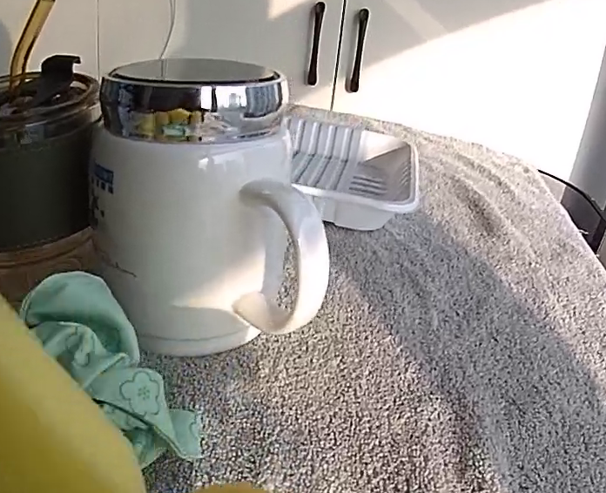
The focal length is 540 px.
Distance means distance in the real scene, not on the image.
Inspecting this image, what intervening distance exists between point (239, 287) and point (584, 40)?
73.3 cm

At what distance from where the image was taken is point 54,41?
0.810m

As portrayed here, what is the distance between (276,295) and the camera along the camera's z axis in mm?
240

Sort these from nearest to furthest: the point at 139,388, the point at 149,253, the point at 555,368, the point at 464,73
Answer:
1. the point at 139,388
2. the point at 149,253
3. the point at 555,368
4. the point at 464,73

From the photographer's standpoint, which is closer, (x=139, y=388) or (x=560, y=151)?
(x=139, y=388)

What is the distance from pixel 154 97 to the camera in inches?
7.43

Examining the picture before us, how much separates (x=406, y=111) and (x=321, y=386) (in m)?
0.644

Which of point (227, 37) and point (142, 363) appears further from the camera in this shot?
point (227, 37)

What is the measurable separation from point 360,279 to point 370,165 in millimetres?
224

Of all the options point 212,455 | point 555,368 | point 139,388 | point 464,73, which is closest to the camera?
point 139,388

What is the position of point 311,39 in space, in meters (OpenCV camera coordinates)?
(0.019, -0.317, 0.767)

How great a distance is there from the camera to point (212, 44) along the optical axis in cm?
78.9

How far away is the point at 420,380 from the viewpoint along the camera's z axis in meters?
0.240

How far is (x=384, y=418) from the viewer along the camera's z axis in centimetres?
21.4

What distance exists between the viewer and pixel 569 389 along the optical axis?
25.4 centimetres

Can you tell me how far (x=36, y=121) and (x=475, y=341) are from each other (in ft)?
0.790

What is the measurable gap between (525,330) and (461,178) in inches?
10.48

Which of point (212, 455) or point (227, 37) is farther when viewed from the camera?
point (227, 37)

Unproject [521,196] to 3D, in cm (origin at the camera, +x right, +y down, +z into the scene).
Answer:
(22.6, -6.4, 53.0)

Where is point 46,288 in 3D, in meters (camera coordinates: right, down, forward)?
(-0.082, 0.010, 0.159)

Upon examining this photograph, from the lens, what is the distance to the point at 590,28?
675 millimetres

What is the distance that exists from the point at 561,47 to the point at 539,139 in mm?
154

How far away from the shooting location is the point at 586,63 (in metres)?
0.700
